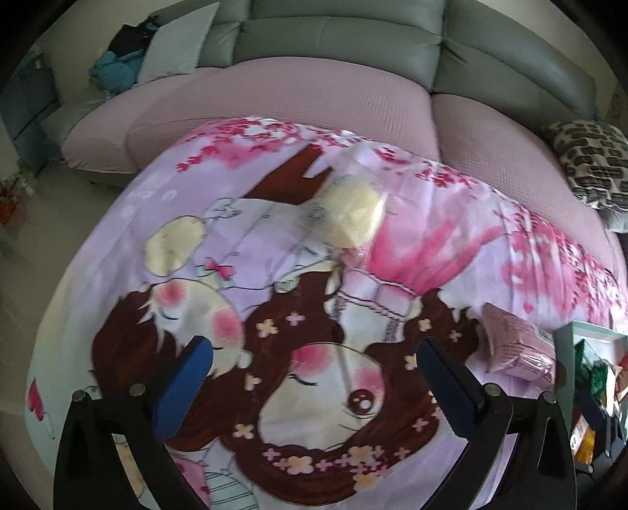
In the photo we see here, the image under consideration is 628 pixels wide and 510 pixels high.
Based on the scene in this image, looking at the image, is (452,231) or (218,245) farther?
(452,231)

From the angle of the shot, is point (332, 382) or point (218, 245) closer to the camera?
point (332, 382)

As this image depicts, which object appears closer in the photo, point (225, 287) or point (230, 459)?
point (230, 459)

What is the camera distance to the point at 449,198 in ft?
0.784

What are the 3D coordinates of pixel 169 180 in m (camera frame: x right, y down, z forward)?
(-0.170, -0.107, 0.235)

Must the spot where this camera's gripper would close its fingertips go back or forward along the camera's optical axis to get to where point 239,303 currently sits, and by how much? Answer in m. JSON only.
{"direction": "forward", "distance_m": 0.041}

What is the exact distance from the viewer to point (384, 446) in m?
0.129

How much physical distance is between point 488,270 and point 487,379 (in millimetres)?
108

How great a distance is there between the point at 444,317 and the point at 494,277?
0.082 meters

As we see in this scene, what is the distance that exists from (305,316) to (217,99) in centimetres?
52.0

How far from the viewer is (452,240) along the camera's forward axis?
0.691 feet

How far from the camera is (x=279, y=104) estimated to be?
1.203 ft

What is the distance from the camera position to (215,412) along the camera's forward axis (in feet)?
0.443

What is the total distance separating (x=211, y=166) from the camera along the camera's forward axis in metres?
0.247

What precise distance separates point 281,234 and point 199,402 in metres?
0.146

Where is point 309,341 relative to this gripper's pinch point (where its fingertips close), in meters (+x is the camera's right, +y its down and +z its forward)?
(-0.002, 0.015, 0.034)

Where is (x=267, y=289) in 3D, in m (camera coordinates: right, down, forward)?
(-0.034, 0.014, 0.177)

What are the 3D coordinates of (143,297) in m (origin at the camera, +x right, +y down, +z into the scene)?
(-0.143, 0.023, 0.165)

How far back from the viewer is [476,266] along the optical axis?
19.7 centimetres

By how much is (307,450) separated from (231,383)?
0.229ft

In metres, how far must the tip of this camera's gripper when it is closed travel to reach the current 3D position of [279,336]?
0.043

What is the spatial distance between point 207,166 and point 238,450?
28.3cm

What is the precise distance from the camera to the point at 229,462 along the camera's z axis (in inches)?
4.64

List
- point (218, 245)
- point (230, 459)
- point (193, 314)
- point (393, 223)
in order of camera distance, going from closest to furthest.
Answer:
point (230, 459), point (193, 314), point (218, 245), point (393, 223)

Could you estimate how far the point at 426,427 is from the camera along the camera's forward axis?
13.3cm

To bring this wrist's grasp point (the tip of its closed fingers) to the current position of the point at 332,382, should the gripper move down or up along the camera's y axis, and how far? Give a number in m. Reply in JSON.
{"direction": "down", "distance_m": 0.042}

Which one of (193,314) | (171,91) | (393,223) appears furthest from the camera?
(171,91)
